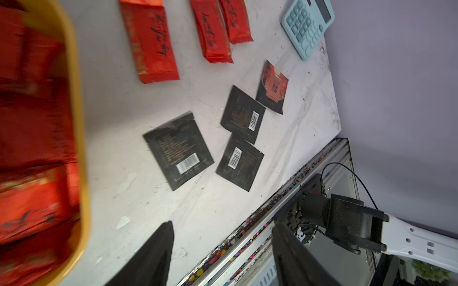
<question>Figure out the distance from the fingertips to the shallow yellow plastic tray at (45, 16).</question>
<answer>About 22.3 cm.</answer>
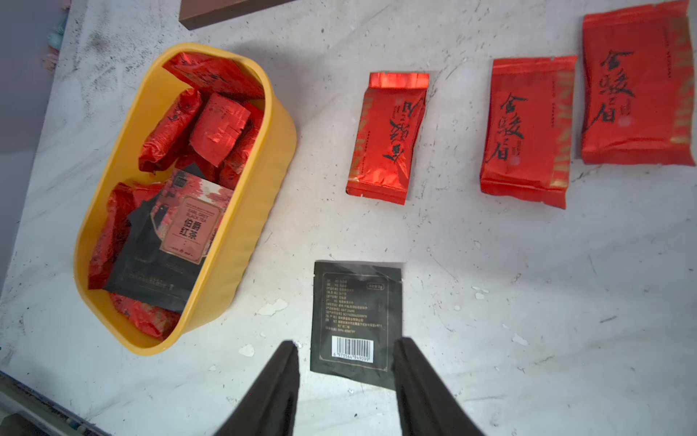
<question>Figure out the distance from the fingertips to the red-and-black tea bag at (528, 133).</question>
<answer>About 18.7 cm.</answer>
